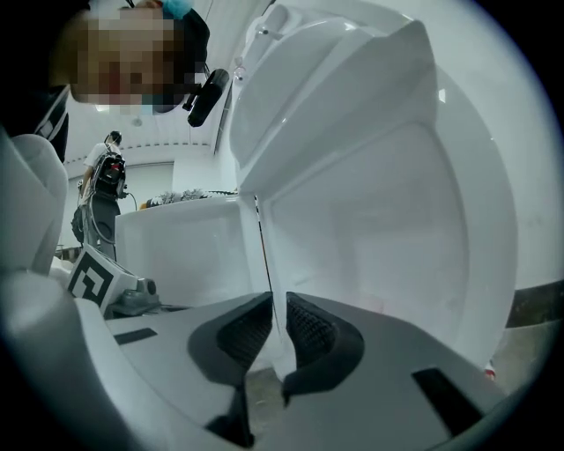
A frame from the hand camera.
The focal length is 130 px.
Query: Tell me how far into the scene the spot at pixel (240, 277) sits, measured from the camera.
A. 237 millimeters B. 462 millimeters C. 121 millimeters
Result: A. 237 millimeters
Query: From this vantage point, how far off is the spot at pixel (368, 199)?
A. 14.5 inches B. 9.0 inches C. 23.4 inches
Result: B. 9.0 inches
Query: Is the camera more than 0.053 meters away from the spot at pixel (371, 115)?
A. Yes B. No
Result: A. Yes
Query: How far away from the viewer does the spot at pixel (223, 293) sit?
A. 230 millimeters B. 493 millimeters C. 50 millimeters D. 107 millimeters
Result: A. 230 millimeters
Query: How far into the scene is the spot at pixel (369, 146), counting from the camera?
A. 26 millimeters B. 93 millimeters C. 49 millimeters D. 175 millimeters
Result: B. 93 millimeters
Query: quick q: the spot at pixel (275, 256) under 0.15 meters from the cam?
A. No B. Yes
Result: A. No
